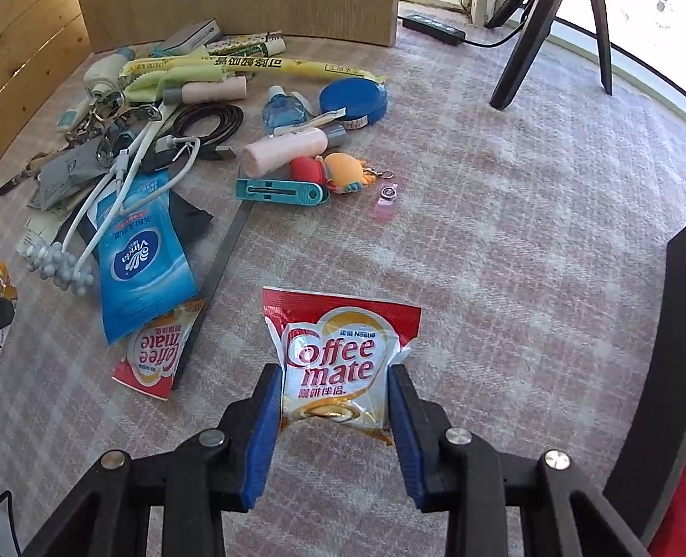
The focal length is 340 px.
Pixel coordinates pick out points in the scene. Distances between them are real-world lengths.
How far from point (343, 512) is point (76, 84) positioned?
2.087 ft

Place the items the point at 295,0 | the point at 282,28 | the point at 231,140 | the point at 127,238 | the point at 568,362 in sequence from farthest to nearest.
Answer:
the point at 282,28 > the point at 295,0 > the point at 231,140 > the point at 127,238 > the point at 568,362

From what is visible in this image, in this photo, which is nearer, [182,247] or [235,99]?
[182,247]

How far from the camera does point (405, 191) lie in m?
0.200

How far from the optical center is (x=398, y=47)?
0.268 metres

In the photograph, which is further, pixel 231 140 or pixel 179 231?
pixel 231 140

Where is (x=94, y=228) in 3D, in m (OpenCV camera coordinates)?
(-0.181, -0.038, 0.199)

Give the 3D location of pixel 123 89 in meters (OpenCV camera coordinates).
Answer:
(-0.225, -0.197, 0.259)

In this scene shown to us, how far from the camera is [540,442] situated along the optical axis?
13.8cm

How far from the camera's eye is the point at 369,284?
7.06 inches

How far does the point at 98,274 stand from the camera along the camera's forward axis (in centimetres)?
19.8

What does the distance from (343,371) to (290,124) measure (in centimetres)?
17.3

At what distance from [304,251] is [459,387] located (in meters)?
0.110

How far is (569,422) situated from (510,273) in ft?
0.295

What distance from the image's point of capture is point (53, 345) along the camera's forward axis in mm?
182

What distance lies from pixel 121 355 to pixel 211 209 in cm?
11.1

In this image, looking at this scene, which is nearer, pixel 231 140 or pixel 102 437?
pixel 102 437

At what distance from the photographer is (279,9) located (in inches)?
10.53

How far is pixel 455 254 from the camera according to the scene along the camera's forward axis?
0.182 m

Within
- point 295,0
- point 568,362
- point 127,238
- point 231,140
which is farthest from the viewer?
point 295,0

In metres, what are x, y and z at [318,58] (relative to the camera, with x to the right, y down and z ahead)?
(-0.021, -0.204, 0.269)

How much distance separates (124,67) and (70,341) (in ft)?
0.862

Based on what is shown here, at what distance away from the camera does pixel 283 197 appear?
181mm
